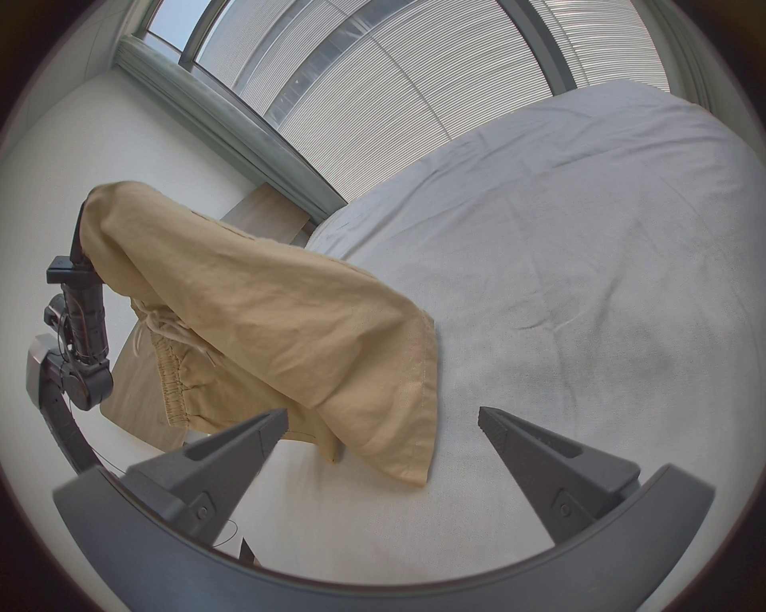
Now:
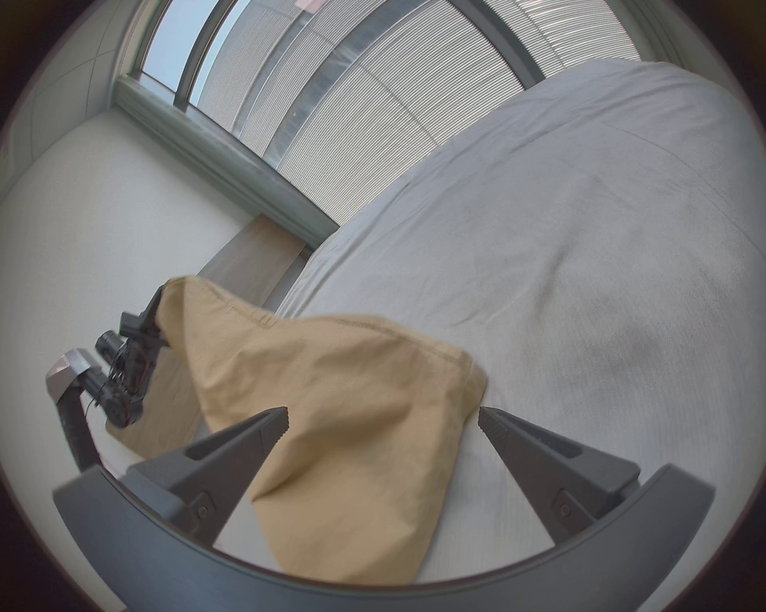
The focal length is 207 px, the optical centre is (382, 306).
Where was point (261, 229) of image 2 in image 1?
[264, 198]
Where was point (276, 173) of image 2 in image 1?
[284, 141]
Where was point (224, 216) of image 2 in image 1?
[225, 183]
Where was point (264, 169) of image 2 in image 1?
[271, 136]
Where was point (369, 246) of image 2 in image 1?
[399, 231]
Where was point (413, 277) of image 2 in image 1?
[470, 275]
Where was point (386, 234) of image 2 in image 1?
[421, 222]
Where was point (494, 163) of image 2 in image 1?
[539, 173]
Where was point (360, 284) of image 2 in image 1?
[399, 272]
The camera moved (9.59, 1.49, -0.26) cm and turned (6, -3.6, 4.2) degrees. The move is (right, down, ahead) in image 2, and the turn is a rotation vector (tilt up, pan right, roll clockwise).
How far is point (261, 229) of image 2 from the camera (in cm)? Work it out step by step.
In image 1: (264, 198)
Lens distortion: too large to triangulate
Depth by eye ≈ 120.0 cm
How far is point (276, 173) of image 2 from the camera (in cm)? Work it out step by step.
In image 1: (284, 141)
Lens distortion: too large to triangulate
Depth by eye ≈ 112.0 cm
